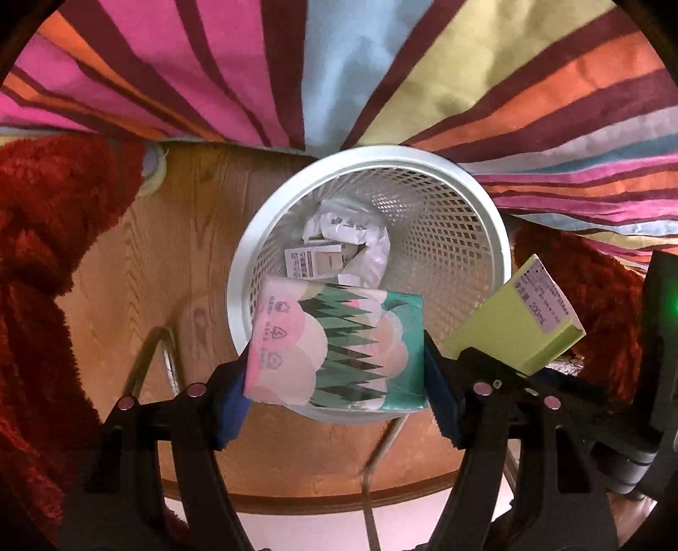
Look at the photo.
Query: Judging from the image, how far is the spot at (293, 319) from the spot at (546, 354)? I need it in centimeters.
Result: 13.8
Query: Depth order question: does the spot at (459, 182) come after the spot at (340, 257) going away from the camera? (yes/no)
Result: no
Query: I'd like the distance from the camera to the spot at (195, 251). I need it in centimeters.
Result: 37.2
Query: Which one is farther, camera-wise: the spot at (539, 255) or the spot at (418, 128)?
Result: spot at (539, 255)
